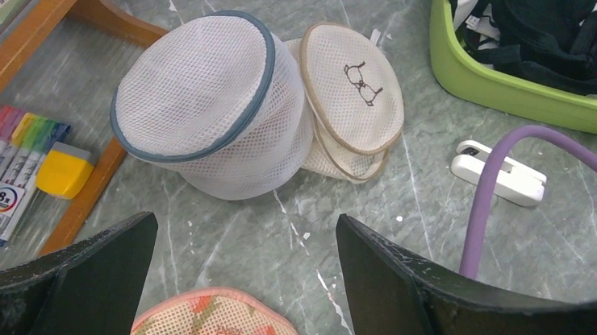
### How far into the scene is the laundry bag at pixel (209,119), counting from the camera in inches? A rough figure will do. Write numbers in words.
Eleven inches

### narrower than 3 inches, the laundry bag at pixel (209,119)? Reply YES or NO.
NO

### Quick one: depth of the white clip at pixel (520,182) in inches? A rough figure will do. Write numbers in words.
Sixteen inches

